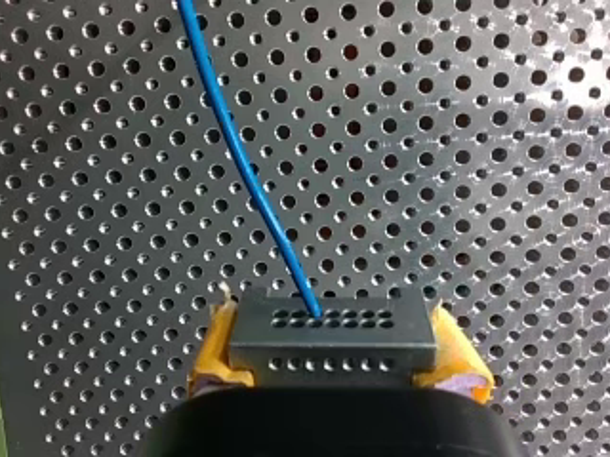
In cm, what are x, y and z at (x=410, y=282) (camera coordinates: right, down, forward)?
(6.4, 3.3, 34.2)

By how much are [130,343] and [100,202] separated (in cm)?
9.1

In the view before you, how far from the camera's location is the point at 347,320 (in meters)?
0.113

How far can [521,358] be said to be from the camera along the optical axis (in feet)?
1.138

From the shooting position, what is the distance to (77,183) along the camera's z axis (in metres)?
0.342

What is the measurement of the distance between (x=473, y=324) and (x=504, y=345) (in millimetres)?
23

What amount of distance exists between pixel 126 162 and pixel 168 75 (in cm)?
5.6

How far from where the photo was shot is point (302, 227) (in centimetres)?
33.8

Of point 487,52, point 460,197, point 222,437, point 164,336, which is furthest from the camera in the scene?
point 164,336

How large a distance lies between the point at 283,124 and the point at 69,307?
0.583 feet

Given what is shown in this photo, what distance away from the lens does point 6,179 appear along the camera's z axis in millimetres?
345

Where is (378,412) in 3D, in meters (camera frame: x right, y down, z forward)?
(0.009, 0.023, 0.072)

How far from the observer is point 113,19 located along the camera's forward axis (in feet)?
1.047

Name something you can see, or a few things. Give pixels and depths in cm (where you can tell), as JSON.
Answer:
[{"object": "perforated table", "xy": [536, 191], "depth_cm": 32.7}, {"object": "blue cable", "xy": [227, 124]}, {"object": "dark grey connector", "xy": [332, 332]}]

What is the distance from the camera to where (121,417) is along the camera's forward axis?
0.381 metres

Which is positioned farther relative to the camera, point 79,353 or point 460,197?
point 79,353

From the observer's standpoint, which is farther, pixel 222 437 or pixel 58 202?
pixel 58 202

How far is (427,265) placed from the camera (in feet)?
1.120
